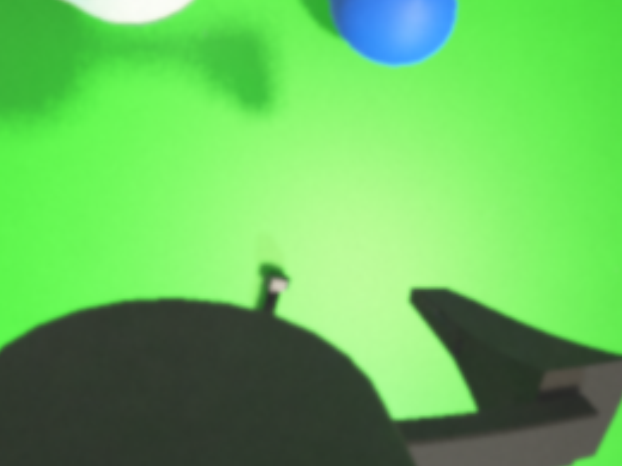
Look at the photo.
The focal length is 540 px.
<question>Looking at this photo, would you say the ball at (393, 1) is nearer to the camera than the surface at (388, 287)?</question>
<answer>yes</answer>
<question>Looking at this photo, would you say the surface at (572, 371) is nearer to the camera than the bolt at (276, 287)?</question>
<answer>yes</answer>
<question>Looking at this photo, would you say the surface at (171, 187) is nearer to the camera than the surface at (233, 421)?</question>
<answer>no</answer>
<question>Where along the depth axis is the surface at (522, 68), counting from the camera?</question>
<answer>20.6 cm</answer>
